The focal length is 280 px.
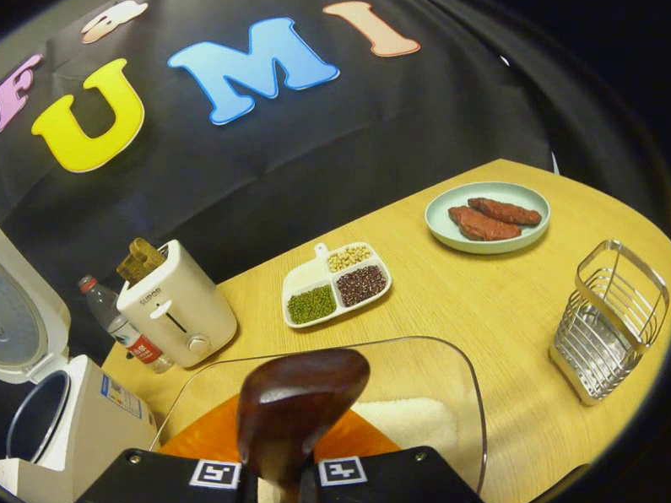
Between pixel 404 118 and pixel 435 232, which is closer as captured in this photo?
pixel 435 232

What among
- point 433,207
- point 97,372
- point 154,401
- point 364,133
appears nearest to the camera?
point 97,372

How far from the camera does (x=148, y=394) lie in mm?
292

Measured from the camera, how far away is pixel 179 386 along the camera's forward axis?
296mm

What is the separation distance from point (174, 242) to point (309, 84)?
0.486 m

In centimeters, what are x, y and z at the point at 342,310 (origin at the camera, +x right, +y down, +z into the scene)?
(1.0, 8.0, 32.5)

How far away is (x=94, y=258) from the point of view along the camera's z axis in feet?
1.646

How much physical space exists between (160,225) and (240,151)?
269 mm

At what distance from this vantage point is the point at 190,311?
0.299 metres

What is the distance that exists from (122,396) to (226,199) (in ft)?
1.618

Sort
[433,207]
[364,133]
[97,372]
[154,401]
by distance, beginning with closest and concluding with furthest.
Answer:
[97,372]
[154,401]
[433,207]
[364,133]

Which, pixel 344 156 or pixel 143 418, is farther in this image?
pixel 344 156

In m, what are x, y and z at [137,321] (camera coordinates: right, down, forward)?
(-0.246, 0.099, 0.268)

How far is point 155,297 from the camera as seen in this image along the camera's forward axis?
0.885ft

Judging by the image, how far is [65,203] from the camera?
42.2cm

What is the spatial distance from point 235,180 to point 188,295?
35.6 centimetres

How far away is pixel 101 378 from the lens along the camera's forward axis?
167 millimetres

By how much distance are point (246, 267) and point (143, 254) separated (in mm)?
323

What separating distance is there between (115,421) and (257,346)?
0.220 m

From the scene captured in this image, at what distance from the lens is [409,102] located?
567 millimetres

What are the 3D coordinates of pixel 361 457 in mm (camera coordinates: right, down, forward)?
(13, 72, 63)

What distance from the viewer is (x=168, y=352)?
30.2 cm

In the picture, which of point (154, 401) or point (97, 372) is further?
point (154, 401)
